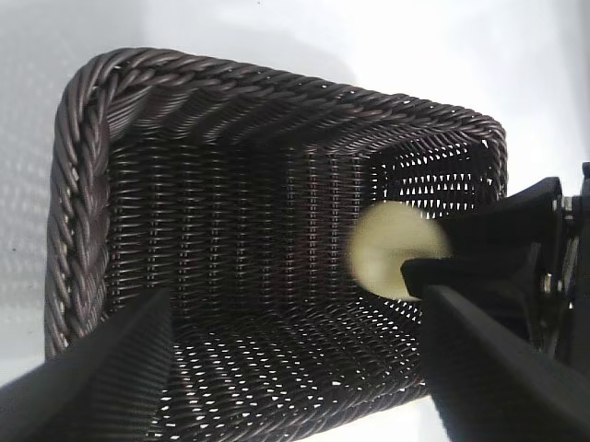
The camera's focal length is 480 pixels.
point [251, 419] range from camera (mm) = 236
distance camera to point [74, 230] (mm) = 184
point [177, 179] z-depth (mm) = 289
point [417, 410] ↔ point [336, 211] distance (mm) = 219
